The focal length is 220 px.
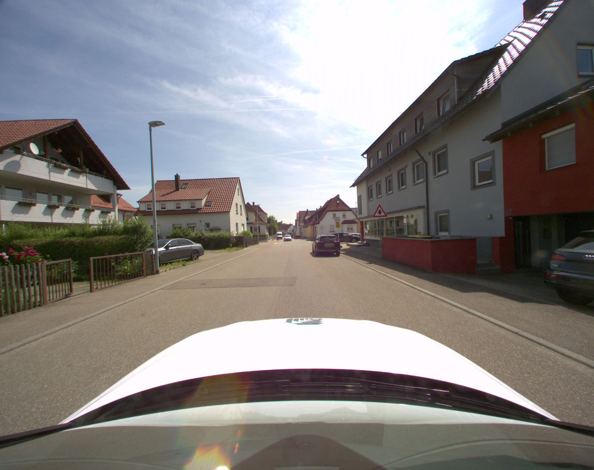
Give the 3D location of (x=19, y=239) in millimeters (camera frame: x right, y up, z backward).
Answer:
(-12037, -248, -9510)

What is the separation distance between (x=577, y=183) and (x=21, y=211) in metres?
24.8

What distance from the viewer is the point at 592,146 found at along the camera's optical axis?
589cm

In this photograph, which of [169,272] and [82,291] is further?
[169,272]

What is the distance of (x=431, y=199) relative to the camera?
1247 centimetres

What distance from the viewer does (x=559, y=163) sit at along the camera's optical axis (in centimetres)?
679

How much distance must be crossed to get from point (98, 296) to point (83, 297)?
1.26 feet

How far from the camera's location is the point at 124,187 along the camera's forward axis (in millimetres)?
19956

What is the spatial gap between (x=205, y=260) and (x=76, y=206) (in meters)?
13.7

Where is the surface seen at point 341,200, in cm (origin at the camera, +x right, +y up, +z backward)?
(869, 709, -4816)

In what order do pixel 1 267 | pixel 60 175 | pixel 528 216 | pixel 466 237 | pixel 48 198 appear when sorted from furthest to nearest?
1. pixel 48 198
2. pixel 60 175
3. pixel 466 237
4. pixel 528 216
5. pixel 1 267

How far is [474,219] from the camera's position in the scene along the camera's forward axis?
9676 mm

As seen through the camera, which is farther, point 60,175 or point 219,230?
point 219,230

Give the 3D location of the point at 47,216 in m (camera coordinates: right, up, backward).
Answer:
(-16.17, 1.05, -14.15)

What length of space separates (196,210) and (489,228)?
27.0 meters

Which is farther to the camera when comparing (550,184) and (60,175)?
(60,175)

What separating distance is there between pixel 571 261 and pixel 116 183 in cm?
2698

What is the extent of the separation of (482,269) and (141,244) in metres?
13.9

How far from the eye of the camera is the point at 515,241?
862 cm

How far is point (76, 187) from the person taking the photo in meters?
16.4

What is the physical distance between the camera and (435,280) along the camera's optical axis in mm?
6729

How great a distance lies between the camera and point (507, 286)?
6.22 meters

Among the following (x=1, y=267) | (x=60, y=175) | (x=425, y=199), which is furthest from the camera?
(x=60, y=175)
